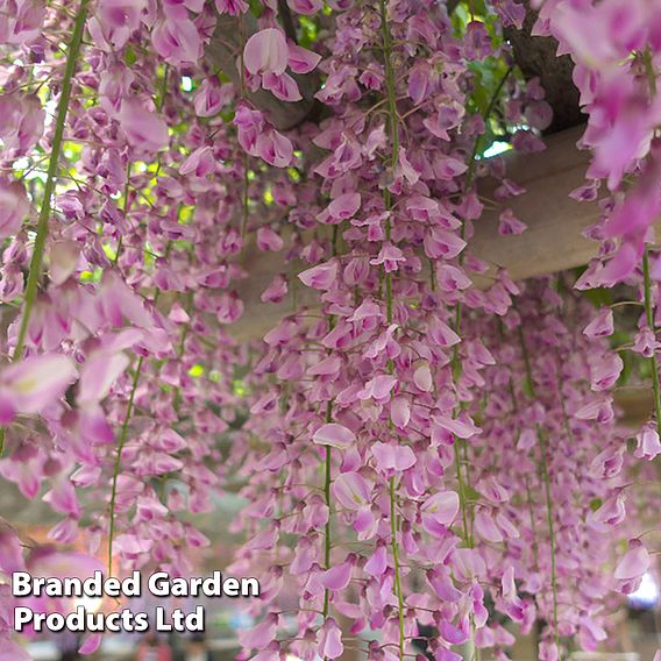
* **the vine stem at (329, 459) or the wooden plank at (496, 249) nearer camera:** The vine stem
